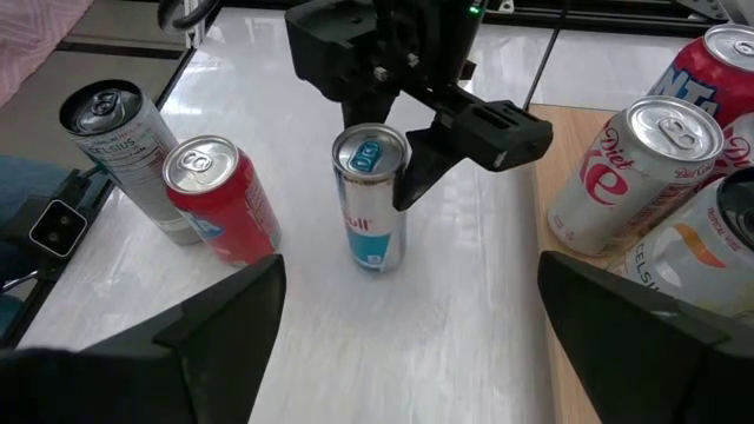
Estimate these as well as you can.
Q: How wide is the silver lid from the gripper's point of view?
A: 50 mm
Q: Distance of the slim silver-and-blue aluminium can from the lens?
A: 270 mm
Q: Roughly how far is the slim silver-and-blue aluminium can @ (371, 218) from the silver lid @ (202, 165) in the actual scene?
A: 126 mm
